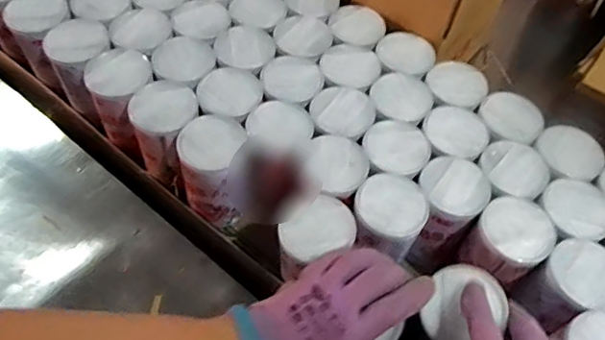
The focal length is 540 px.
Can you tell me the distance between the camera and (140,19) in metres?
0.58

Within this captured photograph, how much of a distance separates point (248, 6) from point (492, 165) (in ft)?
1.03

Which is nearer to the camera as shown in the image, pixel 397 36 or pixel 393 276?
pixel 393 276

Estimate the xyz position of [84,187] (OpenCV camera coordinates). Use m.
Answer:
(-0.245, 0.020, 0.611)

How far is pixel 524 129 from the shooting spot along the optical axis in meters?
0.54

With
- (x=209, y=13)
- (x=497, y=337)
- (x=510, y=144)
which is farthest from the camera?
(x=209, y=13)

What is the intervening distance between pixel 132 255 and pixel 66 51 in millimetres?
220

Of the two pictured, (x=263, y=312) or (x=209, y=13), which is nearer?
(x=263, y=312)

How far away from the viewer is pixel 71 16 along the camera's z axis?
0.57 meters

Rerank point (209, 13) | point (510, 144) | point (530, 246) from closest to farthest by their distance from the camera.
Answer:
1. point (530, 246)
2. point (510, 144)
3. point (209, 13)

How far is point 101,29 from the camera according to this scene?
56.1cm

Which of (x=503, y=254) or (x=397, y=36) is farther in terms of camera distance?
(x=397, y=36)

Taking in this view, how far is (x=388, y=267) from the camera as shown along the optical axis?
1.308 ft

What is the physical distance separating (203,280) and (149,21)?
279mm

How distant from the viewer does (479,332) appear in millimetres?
373

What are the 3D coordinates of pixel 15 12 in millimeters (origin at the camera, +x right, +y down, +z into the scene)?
(-300, -165, 569)

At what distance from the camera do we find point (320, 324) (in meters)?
0.36

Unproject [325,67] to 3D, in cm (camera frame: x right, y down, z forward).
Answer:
(2.4, -10.7, 56.7)

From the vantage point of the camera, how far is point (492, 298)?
40.6 cm

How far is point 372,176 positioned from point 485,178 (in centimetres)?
10.6

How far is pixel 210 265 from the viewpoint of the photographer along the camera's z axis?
1.889 ft

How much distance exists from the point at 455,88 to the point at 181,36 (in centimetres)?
29.2

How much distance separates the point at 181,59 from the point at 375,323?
0.33 meters
